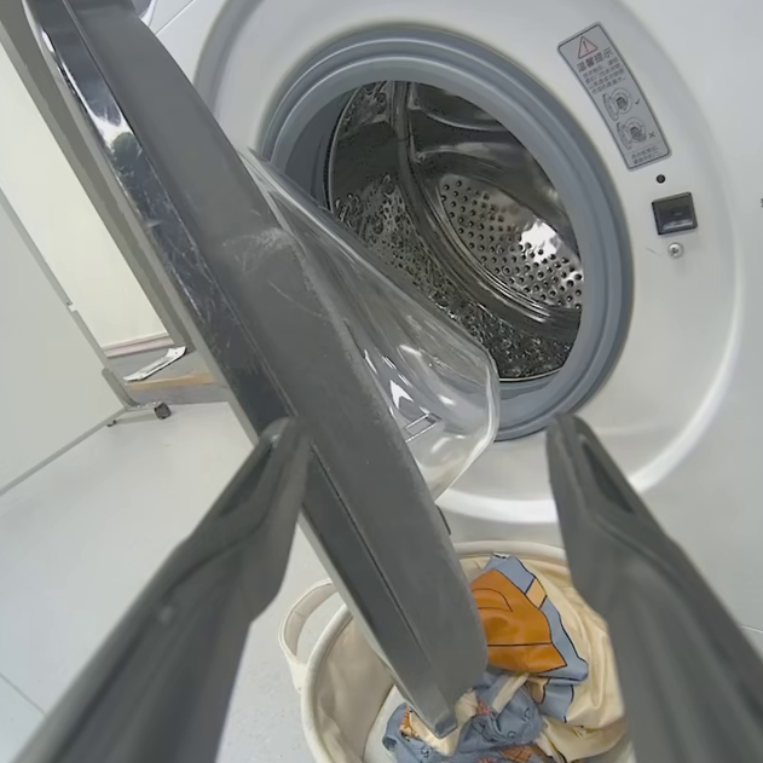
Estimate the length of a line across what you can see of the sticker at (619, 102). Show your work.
Real size ≈ 8.5 cm
Edge pixels: (579, 34), (654, 161)
Size in pixels = √((654 − 579)² + (161 − 34)²) = 147 px
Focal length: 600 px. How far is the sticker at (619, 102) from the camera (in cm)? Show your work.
Distance = focal length × real size / size in pixels = 600 × 8.5 / 147 = 34.7 cm
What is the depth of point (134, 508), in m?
1.56
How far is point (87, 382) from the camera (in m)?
2.25
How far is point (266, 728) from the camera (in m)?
0.76
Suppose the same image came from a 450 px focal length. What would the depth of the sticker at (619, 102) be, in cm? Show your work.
Distance = focal length × real size / size in pixels = 450 × 8.5 / 147 = 26.0 cm
